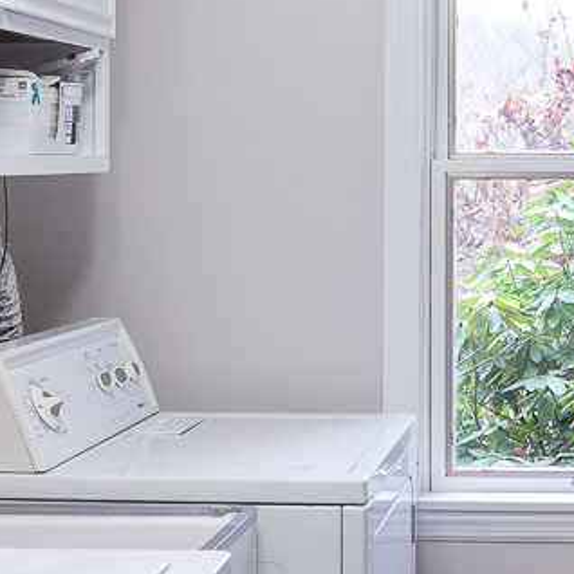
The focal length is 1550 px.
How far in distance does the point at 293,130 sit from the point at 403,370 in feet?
1.83

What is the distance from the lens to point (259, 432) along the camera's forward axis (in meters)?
2.94

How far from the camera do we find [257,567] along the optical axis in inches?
94.0

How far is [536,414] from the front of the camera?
3387 mm

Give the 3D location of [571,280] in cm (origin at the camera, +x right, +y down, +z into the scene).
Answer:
(61, -1, 337)

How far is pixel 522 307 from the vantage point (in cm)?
338

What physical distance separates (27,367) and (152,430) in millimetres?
413

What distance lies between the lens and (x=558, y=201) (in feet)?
11.1

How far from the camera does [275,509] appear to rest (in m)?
2.40

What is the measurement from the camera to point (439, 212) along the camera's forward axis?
3.36 meters

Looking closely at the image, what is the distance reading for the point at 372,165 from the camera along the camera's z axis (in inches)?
129

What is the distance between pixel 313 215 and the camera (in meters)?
3.30

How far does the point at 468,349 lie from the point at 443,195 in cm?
34

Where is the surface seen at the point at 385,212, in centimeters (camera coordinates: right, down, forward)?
(21, -16, 327)

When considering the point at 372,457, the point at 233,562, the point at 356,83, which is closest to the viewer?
the point at 233,562

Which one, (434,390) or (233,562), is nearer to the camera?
(233,562)

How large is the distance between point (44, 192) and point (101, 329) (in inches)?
18.5

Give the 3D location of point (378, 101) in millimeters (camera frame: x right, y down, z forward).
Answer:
(192, -391, 3267)

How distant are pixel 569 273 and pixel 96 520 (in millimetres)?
1495

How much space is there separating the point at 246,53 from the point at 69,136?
0.63 m

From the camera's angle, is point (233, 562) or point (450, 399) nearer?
point (233, 562)

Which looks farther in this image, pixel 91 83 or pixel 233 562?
pixel 91 83

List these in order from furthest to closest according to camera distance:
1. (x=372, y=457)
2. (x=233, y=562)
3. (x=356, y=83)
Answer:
(x=356, y=83) → (x=372, y=457) → (x=233, y=562)
